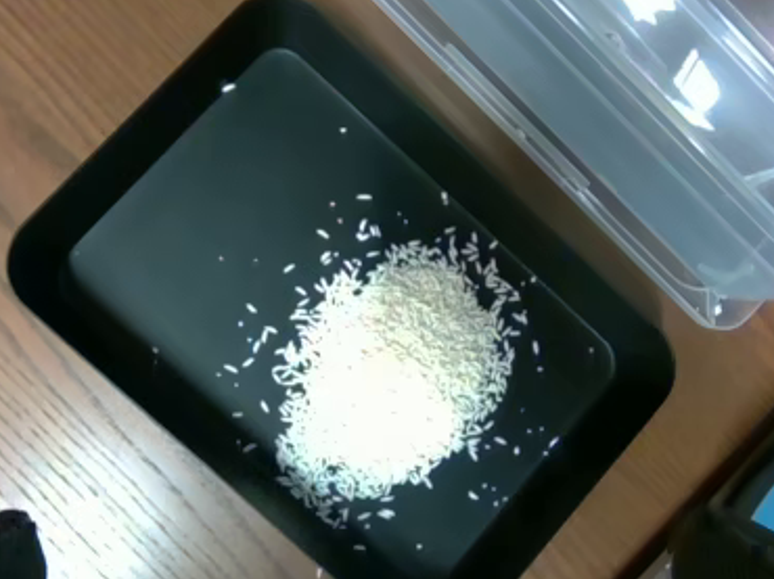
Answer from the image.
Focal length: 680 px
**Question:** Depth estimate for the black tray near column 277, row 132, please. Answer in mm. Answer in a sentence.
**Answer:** The distance from the camera to the black tray near column 277, row 132 is 348 mm.

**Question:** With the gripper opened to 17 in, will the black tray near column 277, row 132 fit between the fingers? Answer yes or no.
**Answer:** yes

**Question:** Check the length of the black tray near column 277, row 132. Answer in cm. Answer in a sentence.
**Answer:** In real life, the black tray near column 277, row 132 is about 28.8 cm long.

